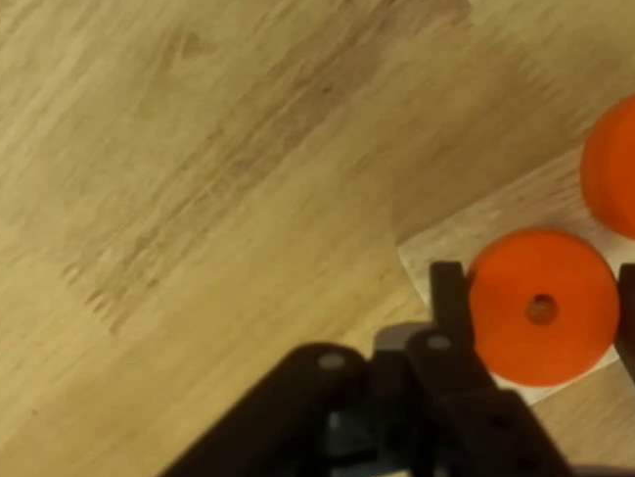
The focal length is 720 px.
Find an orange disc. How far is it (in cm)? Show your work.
Location: (545, 308)
Edges: (533, 229), (555, 384)
Span in the image = √((555 - 533)² + (384 - 229)²) = 157 px
Real span ≈ 3.5 cm
Distance = focal length × real span / span in the image = 720 × 3.5 / 157 = 16.1 cm
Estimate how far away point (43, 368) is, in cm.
19.8
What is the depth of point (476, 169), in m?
0.191
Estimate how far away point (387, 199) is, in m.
0.192
